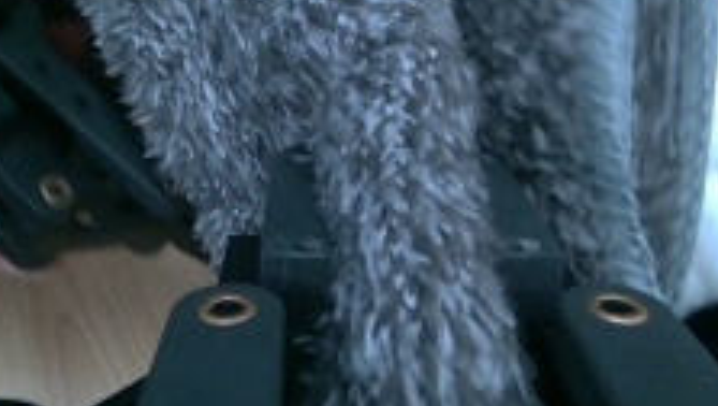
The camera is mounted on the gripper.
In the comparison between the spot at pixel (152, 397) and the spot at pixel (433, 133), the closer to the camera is the spot at pixel (152, 397).
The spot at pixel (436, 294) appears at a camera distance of 7 centimeters.
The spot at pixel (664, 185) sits 11 centimeters from the camera.
